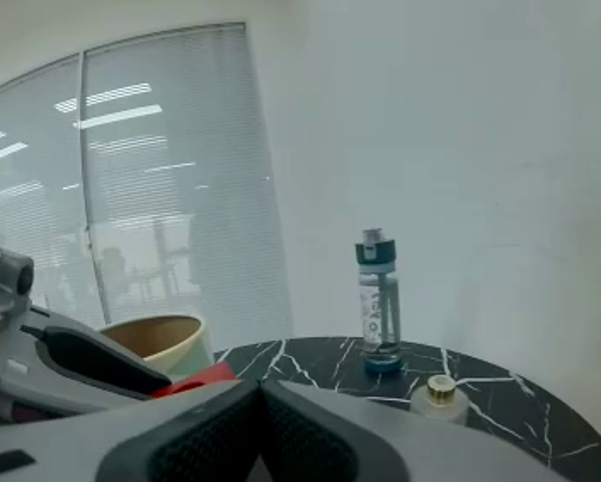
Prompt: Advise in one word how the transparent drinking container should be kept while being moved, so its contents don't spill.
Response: Upright

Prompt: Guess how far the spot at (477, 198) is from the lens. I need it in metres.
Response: The scene depth at the spot at (477, 198) is 0.503 metres.

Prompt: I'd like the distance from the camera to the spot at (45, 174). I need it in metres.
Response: From the lens, the spot at (45, 174) is about 1.104 metres away.

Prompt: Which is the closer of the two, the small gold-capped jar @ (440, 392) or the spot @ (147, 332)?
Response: When the small gold-capped jar @ (440, 392) and the spot @ (147, 332) are compared by distance to the camera, the closer is the small gold-capped jar.

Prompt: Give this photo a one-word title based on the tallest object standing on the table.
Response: Bottle

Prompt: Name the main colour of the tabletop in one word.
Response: Black

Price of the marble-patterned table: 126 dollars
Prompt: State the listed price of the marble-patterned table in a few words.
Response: 126 dollars

